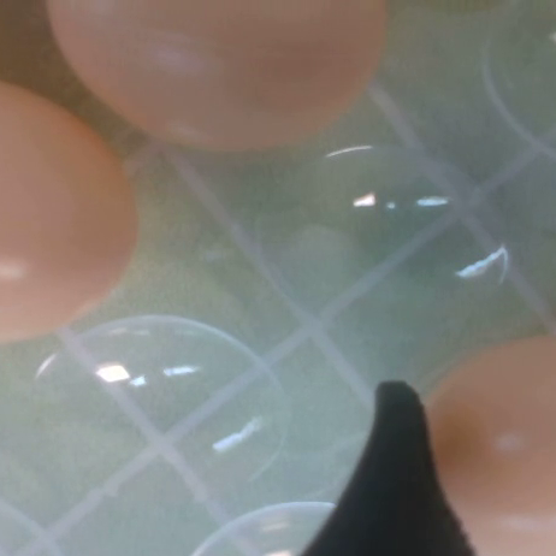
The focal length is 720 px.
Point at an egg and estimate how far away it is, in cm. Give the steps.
Location: (37, 222)
Endpoints: (36, 95), (36, 335)
Size in pixels = 335 - 95 = 240 px
True size ~ 4.0 cm
Distance = focal length * true size / size in pixels = 720 * 4.0 / 240 = 12.0 cm
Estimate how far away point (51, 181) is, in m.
0.12
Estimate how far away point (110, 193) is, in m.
0.12
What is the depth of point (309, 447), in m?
0.16
